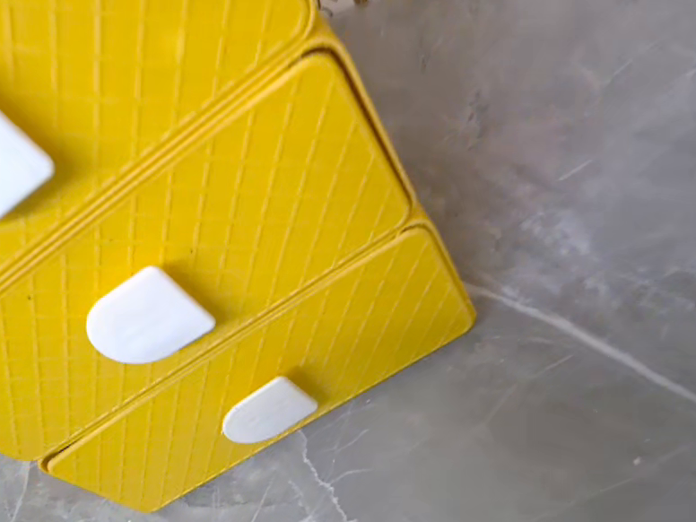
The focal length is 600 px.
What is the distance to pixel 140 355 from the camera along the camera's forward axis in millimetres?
201

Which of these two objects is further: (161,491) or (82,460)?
(161,491)

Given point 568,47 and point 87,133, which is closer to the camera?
point 87,133

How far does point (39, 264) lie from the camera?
17.4 cm

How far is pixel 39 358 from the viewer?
196 mm

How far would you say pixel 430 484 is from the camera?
0.242 meters

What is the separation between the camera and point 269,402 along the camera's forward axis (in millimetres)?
245

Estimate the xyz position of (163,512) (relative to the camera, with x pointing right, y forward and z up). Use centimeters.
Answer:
(-9.2, 28.3, -11.8)

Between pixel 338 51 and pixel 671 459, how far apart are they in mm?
165

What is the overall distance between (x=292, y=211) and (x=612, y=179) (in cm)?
15.9

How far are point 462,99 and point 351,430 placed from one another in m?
0.183

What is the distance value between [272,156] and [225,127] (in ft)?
0.056

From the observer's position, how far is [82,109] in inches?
5.95

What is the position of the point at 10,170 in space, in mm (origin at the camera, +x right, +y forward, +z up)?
(-86, 145, 22)

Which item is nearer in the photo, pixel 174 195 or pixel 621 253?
pixel 174 195

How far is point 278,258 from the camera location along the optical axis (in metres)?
0.204

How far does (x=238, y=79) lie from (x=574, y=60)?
0.742ft

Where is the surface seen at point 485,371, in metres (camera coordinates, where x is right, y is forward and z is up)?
(0.055, 0.260, -0.044)

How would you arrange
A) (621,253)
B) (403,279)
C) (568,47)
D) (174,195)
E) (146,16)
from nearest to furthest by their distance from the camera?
(146,16)
(174,195)
(403,279)
(621,253)
(568,47)

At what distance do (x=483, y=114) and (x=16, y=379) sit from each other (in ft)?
0.847

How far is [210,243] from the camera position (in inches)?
7.50

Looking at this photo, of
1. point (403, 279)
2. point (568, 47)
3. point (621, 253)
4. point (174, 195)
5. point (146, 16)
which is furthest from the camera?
point (568, 47)

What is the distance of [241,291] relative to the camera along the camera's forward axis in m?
0.208
